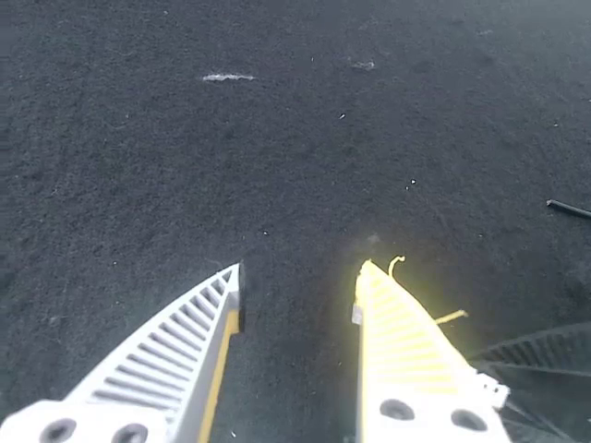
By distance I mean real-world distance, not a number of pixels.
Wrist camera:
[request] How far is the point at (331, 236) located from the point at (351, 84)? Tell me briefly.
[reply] It's about 123 millimeters.
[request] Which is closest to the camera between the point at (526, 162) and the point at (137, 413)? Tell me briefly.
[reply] Looks like the point at (137, 413).
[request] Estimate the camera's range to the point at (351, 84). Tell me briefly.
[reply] The depth is 284 millimeters.
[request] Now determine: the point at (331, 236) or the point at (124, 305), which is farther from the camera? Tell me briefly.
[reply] That's the point at (331, 236).
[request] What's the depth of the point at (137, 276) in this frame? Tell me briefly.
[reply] Its depth is about 192 millimeters.
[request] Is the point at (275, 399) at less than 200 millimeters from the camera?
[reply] yes
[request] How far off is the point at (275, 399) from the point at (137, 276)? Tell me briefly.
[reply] About 82 millimeters apart.
